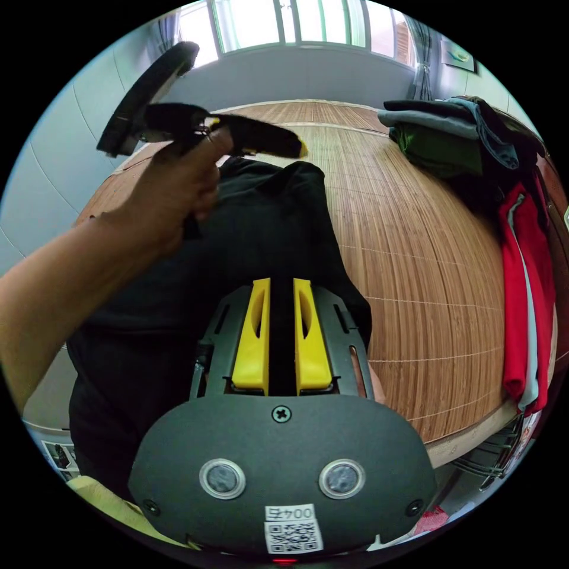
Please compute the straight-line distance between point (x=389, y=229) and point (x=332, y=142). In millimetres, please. Best guess: 524 mm.
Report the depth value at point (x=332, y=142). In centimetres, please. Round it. Roughly 53 cm from the viewpoint.
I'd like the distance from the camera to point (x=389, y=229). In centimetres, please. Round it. I'd estimate 34 cm.
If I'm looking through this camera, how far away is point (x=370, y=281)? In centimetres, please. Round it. I'd say 29 cm.
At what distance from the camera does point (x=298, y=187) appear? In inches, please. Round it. I'd estimate 14 in.
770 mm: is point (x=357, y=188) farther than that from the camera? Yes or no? No.
